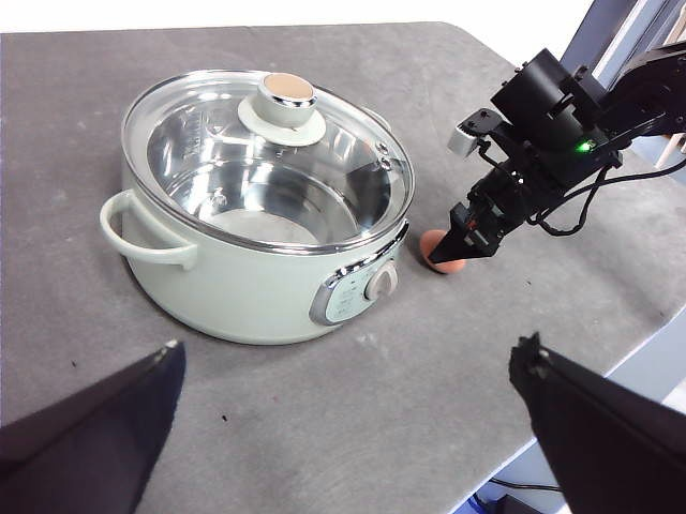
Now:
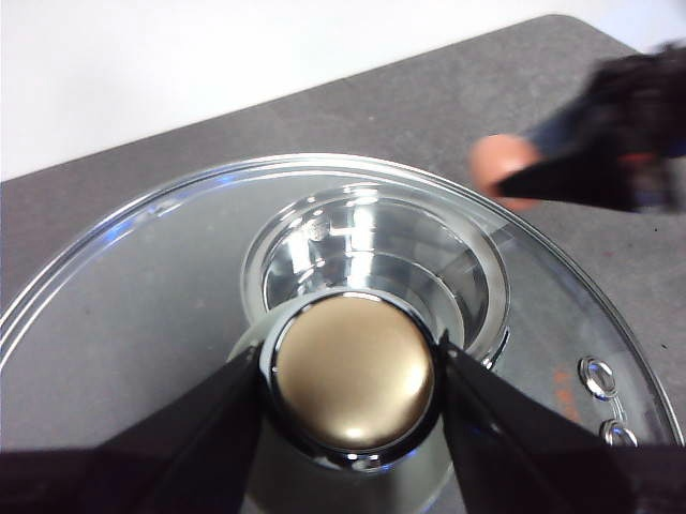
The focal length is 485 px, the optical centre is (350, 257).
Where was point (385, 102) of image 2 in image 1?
[287, 55]
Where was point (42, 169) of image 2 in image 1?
out of view
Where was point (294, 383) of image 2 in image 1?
moved
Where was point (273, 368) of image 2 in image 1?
moved
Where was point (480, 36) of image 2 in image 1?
[380, 24]
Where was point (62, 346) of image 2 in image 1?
out of view
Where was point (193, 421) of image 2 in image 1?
on the gripper
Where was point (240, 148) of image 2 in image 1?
[126, 62]
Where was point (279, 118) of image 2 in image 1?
[173, 45]
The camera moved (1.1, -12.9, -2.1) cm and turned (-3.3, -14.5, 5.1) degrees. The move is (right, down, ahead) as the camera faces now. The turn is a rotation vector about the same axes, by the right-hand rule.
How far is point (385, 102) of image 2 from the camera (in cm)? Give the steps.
Same point in image 1: (287, 55)
Lens distortion: small
Without the rotation = (287, 55) rotated by (3.3, 14.5, -5.1) degrees = (391, 24)
Parallax in y = 24 - 102 = -78 px
Pixels from centre = 24 - 257 = -233 px
Depth = (focal length * move down - pixels from centre * move ahead) / parallax = (485 * (-12.9) - (-233) * (-2.1)) / (-78) = (-6256.5 - 489.3) / (-78) = -6745.8 / (-78) = 86.5 cm
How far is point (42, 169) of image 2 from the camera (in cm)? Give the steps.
Same point in image 1: out of view, so can't triangulate
Depth by eye ≈ 71.7 cm
